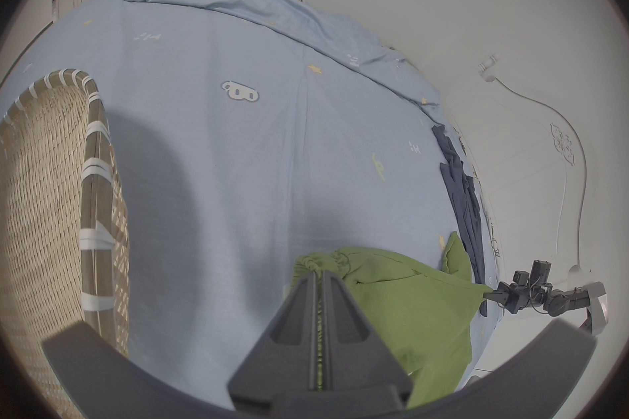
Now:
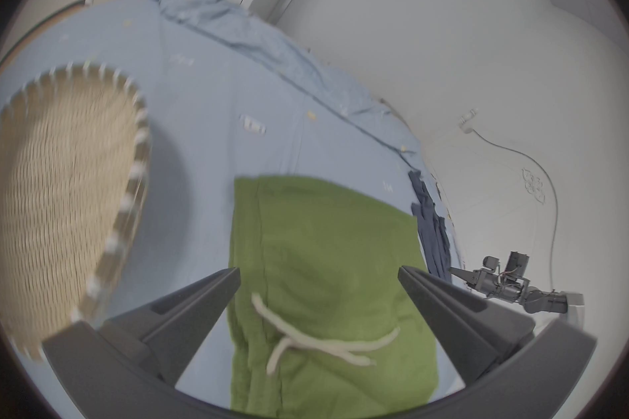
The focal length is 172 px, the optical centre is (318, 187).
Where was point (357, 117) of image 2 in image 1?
[370, 67]
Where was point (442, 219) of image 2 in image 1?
[470, 179]
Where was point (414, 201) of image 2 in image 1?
[442, 161]
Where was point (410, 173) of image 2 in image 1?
[434, 128]
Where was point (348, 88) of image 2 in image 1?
[354, 35]
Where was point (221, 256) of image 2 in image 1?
[222, 279]
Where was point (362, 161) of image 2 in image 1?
[383, 119]
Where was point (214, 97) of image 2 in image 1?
[187, 68]
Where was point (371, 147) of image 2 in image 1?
[390, 101]
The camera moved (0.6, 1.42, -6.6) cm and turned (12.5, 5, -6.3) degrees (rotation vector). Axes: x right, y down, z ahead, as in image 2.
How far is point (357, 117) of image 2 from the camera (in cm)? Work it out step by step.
Match in image 1: (370, 67)
Lens distortion: too large to triangulate
Depth by eye ≈ 57.7 cm
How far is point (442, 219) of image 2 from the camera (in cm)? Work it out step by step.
Match in image 1: (470, 179)
Lens distortion: too large to triangulate
Depth by eye ≈ 67.8 cm
